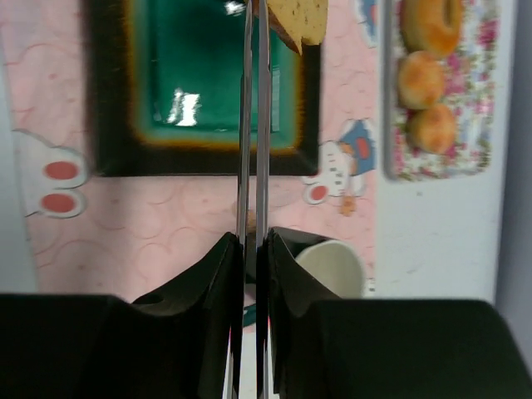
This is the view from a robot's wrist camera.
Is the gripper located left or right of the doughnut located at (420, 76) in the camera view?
left
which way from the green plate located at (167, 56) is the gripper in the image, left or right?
right
